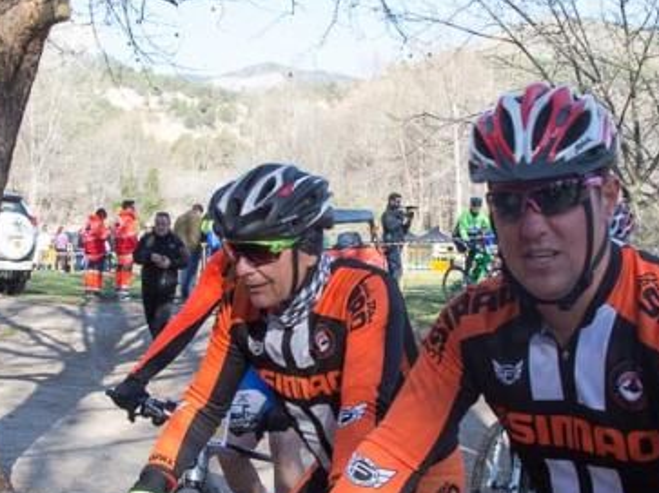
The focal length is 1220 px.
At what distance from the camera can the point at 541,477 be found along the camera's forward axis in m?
3.21

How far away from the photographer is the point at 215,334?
493 centimetres

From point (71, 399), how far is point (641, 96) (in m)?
8.64

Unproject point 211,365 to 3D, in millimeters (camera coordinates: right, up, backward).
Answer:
(-470, -477, -4822)

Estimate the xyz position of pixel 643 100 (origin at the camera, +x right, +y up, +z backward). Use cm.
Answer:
(416, 192, -1630)

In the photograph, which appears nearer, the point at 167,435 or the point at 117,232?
the point at 167,435

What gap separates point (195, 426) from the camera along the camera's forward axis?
4.66 metres

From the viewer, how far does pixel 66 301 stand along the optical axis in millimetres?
23005

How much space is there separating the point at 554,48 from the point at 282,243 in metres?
11.5

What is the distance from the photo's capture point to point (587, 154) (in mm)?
2824

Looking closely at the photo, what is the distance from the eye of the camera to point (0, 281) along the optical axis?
2519 centimetres

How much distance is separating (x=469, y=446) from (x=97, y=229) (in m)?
19.4

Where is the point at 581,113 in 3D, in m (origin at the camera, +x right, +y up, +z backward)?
(0.59, 0.31, -2.89)

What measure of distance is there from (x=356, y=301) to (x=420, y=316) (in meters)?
16.9

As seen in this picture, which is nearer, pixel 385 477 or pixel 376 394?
pixel 385 477

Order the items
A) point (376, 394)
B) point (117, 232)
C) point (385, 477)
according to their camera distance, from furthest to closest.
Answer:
1. point (117, 232)
2. point (376, 394)
3. point (385, 477)

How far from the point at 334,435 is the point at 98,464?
5.00 metres

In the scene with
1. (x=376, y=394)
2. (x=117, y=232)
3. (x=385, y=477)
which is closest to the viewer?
(x=385, y=477)

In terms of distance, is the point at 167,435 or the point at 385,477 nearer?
the point at 385,477

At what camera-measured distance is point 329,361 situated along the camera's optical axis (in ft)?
15.2

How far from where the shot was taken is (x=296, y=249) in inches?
176

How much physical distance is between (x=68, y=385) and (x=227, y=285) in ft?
27.5

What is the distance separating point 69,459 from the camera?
370 inches
